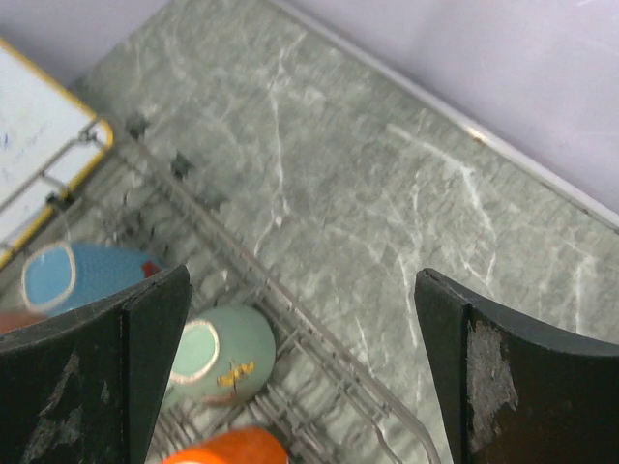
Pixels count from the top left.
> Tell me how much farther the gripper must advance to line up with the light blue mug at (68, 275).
Roughly 7.2 centimetres ahead of the tips.
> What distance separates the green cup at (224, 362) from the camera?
About 29.0 centimetres.
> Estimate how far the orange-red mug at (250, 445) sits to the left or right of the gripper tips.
Estimate: 4.6 centimetres left.
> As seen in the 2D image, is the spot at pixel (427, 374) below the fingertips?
Yes.
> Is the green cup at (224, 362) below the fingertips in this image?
Yes.
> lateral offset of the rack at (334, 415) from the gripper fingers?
From here, 1.8 centimetres right.
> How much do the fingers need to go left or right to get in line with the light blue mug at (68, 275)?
I'd say 18.7 centimetres left.
